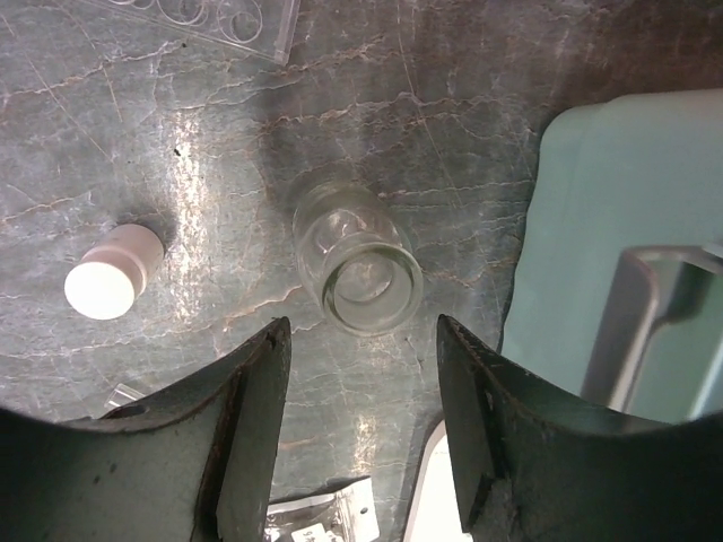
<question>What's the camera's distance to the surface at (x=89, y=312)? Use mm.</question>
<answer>I'd say 161 mm.</answer>
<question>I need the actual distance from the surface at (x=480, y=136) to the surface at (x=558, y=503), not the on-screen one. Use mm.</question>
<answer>Roughly 182 mm in a straight line.</answer>
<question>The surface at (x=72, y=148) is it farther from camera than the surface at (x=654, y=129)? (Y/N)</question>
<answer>Y</answer>
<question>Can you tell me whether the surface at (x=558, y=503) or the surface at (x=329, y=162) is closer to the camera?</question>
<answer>The surface at (x=558, y=503) is closer.</answer>
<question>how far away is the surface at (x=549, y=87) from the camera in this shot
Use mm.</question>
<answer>The surface at (x=549, y=87) sits about 210 mm away.</answer>
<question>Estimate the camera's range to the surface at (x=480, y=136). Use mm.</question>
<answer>Somewhere near 212 mm.</answer>
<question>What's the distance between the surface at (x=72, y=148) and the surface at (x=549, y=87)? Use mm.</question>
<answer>approx 213 mm</answer>
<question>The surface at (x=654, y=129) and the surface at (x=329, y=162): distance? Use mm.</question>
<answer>approx 126 mm</answer>
